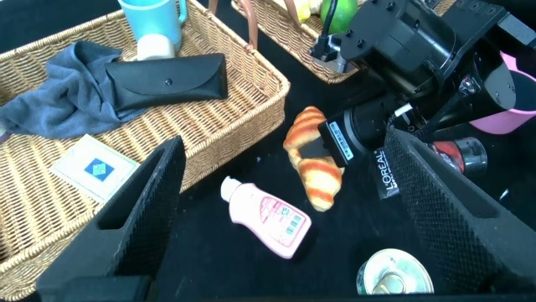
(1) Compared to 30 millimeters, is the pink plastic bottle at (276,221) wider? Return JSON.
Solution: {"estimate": true}
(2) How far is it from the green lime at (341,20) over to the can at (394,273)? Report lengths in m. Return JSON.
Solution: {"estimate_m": 0.390}
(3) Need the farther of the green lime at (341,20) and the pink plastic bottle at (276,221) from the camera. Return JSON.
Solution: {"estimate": "green lime"}
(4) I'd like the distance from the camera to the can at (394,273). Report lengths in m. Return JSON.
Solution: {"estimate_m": 0.267}
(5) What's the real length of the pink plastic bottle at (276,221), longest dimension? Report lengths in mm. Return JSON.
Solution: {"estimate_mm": 109}
